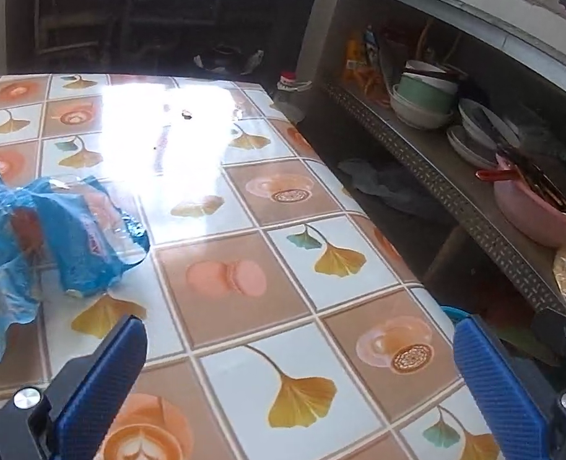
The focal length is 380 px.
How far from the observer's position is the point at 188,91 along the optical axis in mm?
518

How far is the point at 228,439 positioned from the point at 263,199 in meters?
0.23

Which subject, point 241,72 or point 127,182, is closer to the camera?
point 127,182

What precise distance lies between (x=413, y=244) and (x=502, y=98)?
1.837 ft

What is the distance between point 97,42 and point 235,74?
0.64 metres

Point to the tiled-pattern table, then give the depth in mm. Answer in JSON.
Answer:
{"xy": [296, 283], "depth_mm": 303}

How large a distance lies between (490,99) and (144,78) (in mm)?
1070

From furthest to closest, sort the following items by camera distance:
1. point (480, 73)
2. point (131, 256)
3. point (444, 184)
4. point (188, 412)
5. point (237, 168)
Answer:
point (480, 73) → point (444, 184) → point (237, 168) → point (131, 256) → point (188, 412)

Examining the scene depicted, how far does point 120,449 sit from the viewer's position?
17.6cm

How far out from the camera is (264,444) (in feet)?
0.66

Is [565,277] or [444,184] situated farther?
[444,184]

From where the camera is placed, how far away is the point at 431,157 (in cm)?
80.2

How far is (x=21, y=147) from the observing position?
0.35 meters

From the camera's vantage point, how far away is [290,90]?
106.5 centimetres

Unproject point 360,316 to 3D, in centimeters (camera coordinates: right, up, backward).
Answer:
(6.1, -6.8, -29.0)

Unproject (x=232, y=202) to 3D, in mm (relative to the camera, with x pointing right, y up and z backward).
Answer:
(-48, 26, -360)

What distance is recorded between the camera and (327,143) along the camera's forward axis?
127.7 centimetres

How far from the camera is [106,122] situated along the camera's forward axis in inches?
16.48
